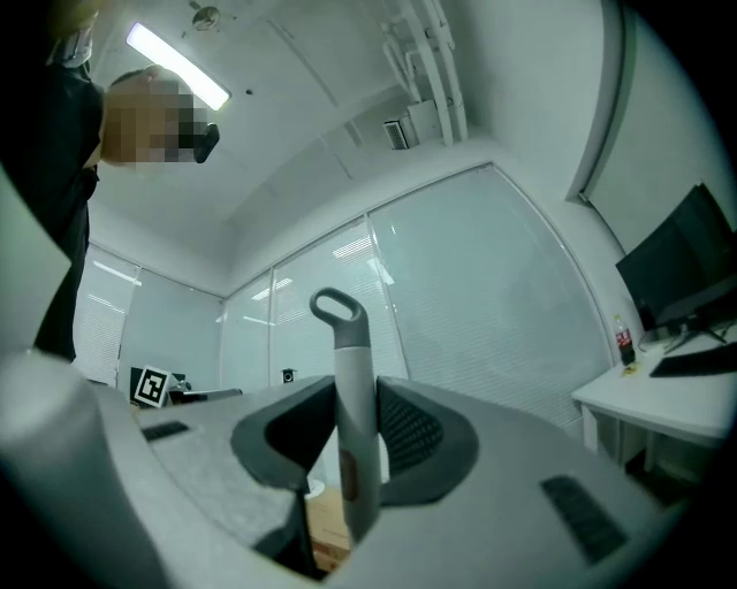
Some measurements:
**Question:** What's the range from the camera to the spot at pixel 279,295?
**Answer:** Approx. 151.7 centimeters.

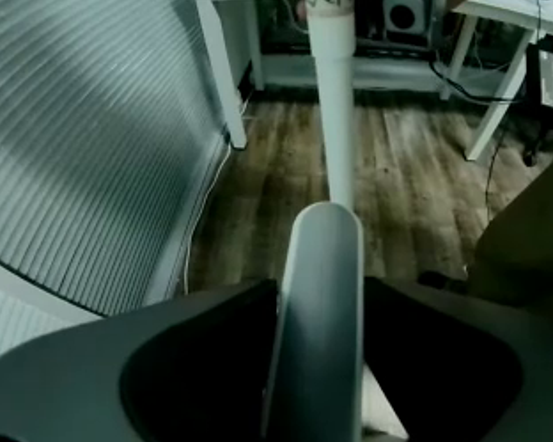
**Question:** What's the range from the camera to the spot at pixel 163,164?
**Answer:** Approx. 80.9 centimeters.

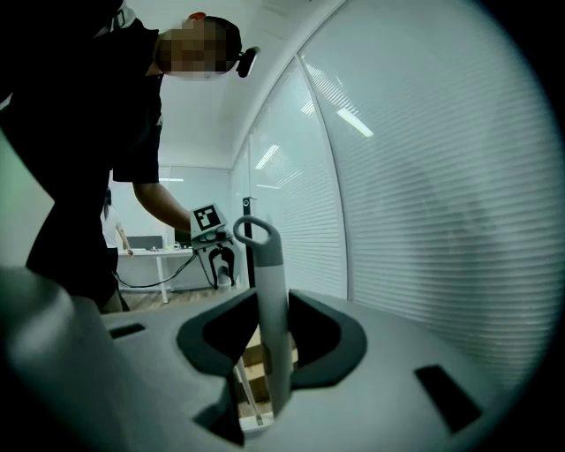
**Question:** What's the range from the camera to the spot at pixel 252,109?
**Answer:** Approx. 139.4 centimeters.

